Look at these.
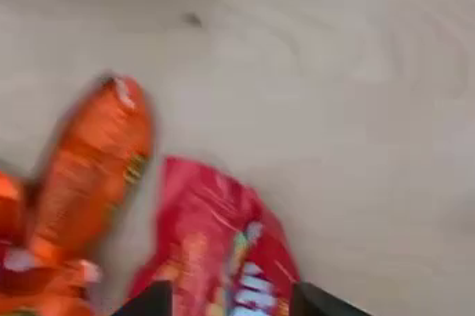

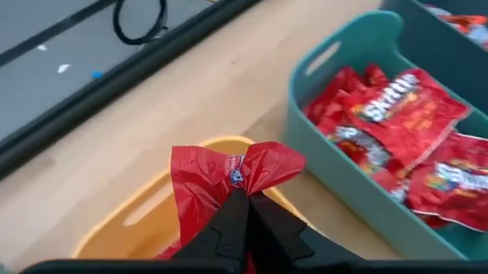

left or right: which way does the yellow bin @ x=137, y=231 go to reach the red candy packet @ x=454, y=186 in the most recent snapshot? right
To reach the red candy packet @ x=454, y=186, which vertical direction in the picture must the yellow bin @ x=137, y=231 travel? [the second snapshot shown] up
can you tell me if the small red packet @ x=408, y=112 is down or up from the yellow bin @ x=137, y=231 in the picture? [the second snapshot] up
